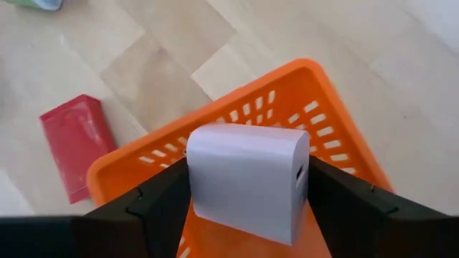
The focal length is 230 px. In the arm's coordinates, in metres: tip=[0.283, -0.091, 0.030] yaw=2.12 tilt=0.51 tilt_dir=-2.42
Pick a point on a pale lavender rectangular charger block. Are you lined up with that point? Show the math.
Pale lavender rectangular charger block: pixel (247, 180)
Going straight down, the gripper lands at: (251, 167)
Gap right in the image ≈ -0.001 m
Gap up in the image ≈ -0.004 m
Image right, in the arm's axes = (cos(yaw), sin(yaw)) = (cos(2.12), sin(2.12)) = (-0.522, 0.853)
Image up, in the arm's axes = (-sin(yaw), cos(yaw)) = (-0.853, -0.522)
Move = gap right · image right + gap up · image up = -0.001 · (-0.522, 0.853) + (-0.004) · (-0.853, -0.522) = (0.004, 0.001) m
Target = tip + move = (0.283, -0.091) + (0.004, 0.001) = (0.287, -0.090) m
Length of the move = √(0.004² + 0.001²) = 0.004 m
Lined up (within 0.02 m)? 0.004 < 0.02, so yes
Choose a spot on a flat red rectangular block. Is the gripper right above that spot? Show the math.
Flat red rectangular block: pixel (75, 144)
Going straight down, the gripper lands at: (251, 167)
Gap right in the image ≈ -0.109 m
Gap up in the image ≈ 0.013 m
Image right, in the arm's axes = (cos(yaw), sin(yaw)) = (cos(2.12), sin(2.12)) = (-0.522, 0.853)
Image up, in the arm's axes = (-sin(yaw), cos(yaw)) = (-0.853, -0.522)
Move = gap right · image right + gap up · image up = -0.109 · (-0.522, 0.853) + 0.013 · (-0.853, -0.522) = (0.046, -0.100) m
Target = tip + move = (0.283, -0.091) + (0.046, -0.100) = (0.329, -0.191) m
Length of the move = √(0.046² + (-0.100)²) = 0.110 m
Lined up (within 0.02 m)? 0.110 ≥ 0.02, so no
